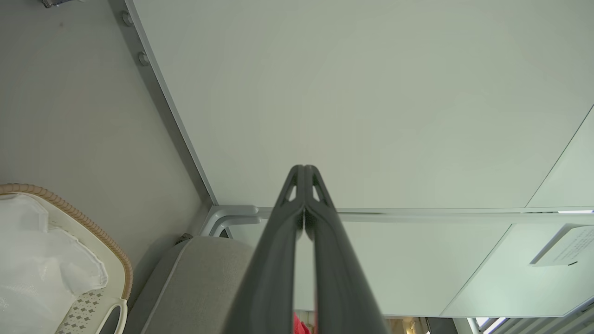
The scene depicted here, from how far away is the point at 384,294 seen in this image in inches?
43.47

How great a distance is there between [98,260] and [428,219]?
0.881m

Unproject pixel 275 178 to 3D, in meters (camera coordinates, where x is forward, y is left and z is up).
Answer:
(0.759, 0.075, -0.068)

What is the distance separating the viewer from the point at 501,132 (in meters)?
0.571

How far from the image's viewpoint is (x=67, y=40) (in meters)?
0.419

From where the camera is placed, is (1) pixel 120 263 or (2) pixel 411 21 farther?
(2) pixel 411 21

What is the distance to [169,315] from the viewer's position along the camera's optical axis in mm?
487

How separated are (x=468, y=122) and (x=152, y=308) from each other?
889mm

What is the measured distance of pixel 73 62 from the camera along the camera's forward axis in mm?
434

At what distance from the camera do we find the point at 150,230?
63.8cm

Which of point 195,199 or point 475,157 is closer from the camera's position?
point 475,157

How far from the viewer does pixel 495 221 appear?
0.737 m

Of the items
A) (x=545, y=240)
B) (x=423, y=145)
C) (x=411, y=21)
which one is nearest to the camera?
(x=411, y=21)

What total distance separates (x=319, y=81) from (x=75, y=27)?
531mm

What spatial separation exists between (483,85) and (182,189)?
3.018ft

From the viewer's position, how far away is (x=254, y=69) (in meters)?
0.557

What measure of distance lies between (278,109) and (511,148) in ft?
2.093

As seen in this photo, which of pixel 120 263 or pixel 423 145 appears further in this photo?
pixel 423 145

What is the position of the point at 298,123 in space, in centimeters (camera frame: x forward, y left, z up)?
(63.1, -0.1, 9.6)

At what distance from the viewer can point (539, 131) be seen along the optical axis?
55.3 cm

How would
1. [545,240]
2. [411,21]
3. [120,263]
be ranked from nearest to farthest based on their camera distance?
[120,263] → [411,21] → [545,240]

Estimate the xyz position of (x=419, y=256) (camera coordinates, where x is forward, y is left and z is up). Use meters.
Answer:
(0.889, -0.483, -0.392)

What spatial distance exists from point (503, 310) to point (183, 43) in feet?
5.810
